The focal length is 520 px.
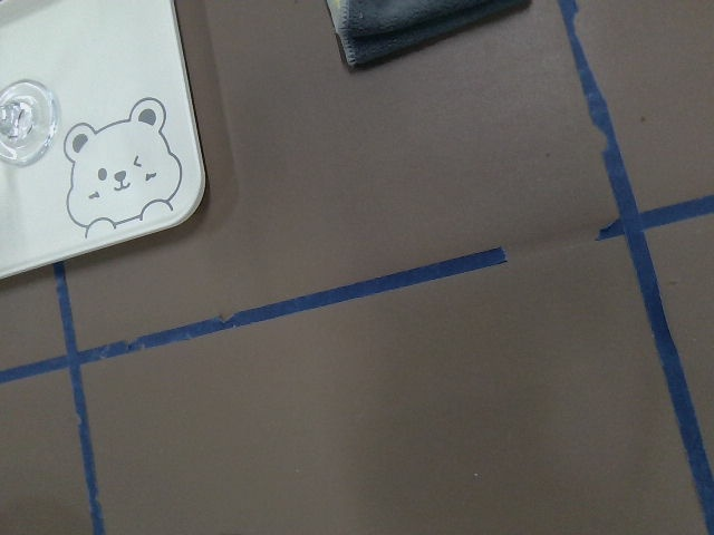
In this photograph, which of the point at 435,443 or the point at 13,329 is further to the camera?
the point at 13,329

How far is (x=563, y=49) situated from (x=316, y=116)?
0.528 ft

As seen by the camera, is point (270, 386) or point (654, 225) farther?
point (270, 386)

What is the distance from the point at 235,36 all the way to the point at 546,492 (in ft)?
1.197

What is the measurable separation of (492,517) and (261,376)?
169 mm

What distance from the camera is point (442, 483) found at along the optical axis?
0.313 meters

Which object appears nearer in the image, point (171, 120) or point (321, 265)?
point (321, 265)

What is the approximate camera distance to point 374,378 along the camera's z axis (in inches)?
12.95

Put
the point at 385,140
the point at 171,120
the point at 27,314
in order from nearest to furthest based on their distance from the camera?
the point at 385,140
the point at 171,120
the point at 27,314

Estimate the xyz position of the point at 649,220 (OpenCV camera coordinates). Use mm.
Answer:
(166, -26, 293)

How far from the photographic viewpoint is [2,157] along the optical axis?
0.419 metres

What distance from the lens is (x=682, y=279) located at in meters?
0.287

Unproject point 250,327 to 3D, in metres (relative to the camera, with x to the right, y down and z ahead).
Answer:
(-0.074, 0.042, 0.354)

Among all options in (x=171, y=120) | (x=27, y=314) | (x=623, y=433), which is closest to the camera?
(x=623, y=433)

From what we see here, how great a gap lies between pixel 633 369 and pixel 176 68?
0.366 metres

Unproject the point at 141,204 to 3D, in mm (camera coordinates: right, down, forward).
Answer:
(-160, -45, 381)

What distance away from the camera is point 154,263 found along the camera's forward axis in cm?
37.7

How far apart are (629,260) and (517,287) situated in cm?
6.4

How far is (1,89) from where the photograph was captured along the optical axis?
1.398 ft

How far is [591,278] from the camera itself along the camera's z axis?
0.299m

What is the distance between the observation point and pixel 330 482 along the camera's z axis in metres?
0.332

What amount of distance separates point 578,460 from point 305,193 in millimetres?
235

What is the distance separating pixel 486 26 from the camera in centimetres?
32.6
